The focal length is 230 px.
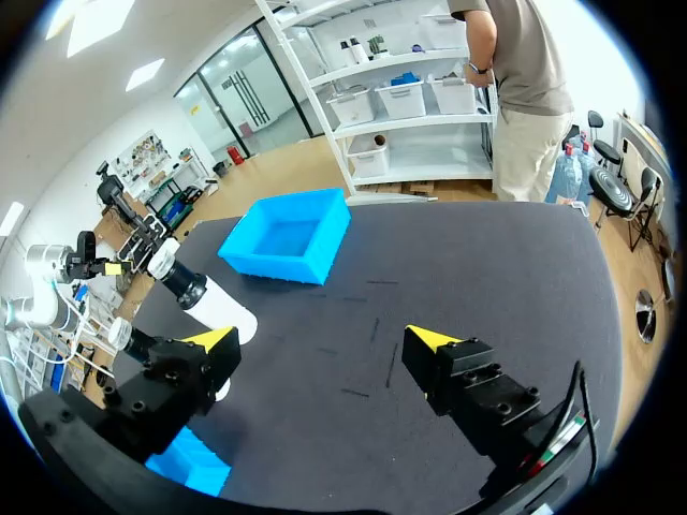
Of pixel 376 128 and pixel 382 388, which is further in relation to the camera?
pixel 376 128

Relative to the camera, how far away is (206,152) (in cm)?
411.8

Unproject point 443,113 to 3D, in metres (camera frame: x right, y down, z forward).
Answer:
(0.649, -0.795, 1.013)

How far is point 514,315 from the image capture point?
211 millimetres

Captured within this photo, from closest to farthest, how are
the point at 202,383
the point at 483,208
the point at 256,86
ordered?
the point at 202,383
the point at 483,208
the point at 256,86

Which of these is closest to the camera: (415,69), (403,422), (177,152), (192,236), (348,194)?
(403,422)

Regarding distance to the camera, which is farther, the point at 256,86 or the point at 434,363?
the point at 256,86

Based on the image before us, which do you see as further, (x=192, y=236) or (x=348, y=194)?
(x=348, y=194)

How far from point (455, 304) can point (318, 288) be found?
8.34 inches

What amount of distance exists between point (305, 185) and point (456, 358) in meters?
2.391

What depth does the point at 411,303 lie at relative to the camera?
28.9 cm

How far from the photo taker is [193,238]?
723 mm

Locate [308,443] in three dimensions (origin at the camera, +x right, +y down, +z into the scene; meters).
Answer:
(-0.027, 0.235, 0.201)

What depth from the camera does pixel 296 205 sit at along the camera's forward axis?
0.469 m

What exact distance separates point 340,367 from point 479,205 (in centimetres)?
35.6

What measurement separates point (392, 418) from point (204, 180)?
493.4cm

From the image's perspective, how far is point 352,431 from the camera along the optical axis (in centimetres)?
20.1

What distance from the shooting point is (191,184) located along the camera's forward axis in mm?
3862

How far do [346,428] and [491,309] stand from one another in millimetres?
232

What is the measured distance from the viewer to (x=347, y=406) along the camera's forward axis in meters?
0.226

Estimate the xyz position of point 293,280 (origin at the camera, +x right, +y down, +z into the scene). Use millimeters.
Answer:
(-65, 51, 387)

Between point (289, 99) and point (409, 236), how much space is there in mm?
3570

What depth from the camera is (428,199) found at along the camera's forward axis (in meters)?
1.423
